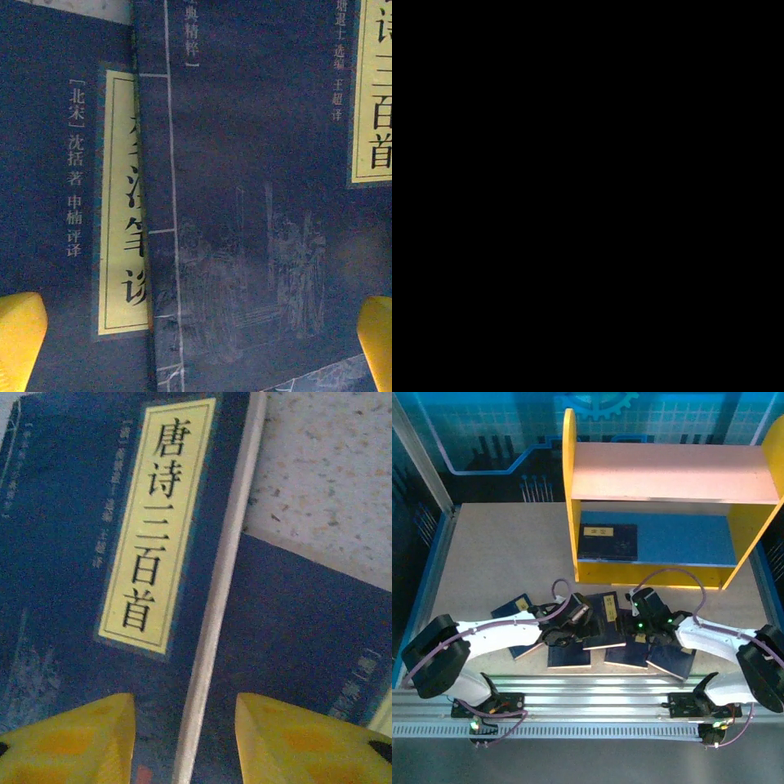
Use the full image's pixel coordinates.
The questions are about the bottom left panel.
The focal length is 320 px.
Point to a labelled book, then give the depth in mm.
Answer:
[65,555], 131 mm

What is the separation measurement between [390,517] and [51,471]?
0.139 meters

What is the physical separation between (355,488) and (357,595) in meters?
0.041

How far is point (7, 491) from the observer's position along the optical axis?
0.492ft

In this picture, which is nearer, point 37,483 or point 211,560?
point 211,560

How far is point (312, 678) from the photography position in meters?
0.106

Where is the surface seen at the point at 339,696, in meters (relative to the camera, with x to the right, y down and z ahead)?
(0.045, 0.035, 0.103)

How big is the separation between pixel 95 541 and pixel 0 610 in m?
0.057

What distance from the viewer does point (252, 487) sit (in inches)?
5.15

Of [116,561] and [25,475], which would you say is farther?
[25,475]

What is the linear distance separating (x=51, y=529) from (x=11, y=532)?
0.083ft

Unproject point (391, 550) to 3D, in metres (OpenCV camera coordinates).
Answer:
(0.067, -0.013, 0.113)

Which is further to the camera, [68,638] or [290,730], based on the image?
[68,638]

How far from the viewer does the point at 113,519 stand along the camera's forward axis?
12.4 centimetres

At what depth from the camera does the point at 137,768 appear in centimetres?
10.5

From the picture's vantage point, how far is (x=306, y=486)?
0.124 m

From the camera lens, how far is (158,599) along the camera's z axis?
112 mm

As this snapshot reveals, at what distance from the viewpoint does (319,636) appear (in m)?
0.107
